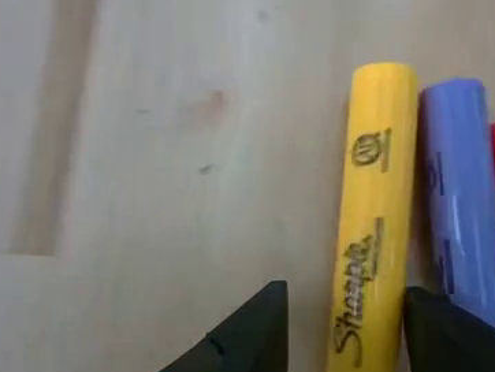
Prompt: Does the ray from the fingers go within 2 centimeters of the yellow marker at (382, 122)?
Response: no

Prompt: how much further forward from the fingertips to the yellow marker at (382, 122)
I need it in centimeters. Just the number.
Response: 1.7

